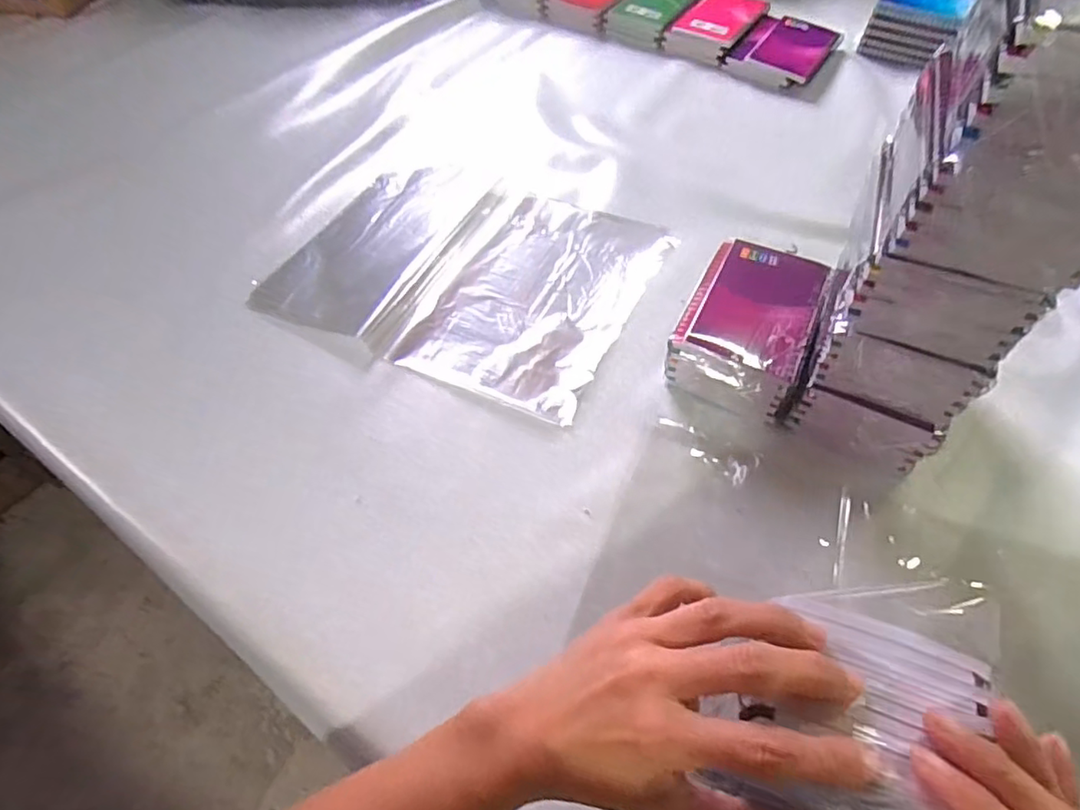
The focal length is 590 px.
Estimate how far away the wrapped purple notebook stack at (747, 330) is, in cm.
47.8
